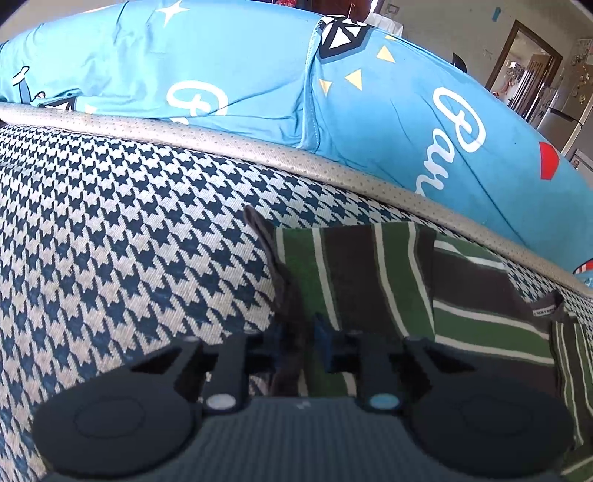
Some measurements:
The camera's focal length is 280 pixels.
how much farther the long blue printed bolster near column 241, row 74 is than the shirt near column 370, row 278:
4.8 cm
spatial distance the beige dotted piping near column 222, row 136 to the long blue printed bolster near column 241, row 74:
7.4 cm
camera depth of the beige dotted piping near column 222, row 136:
26.6 cm
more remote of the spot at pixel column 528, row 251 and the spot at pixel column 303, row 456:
the spot at pixel column 528, row 251
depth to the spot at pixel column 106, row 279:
15.3 cm
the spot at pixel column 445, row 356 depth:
7.7 cm
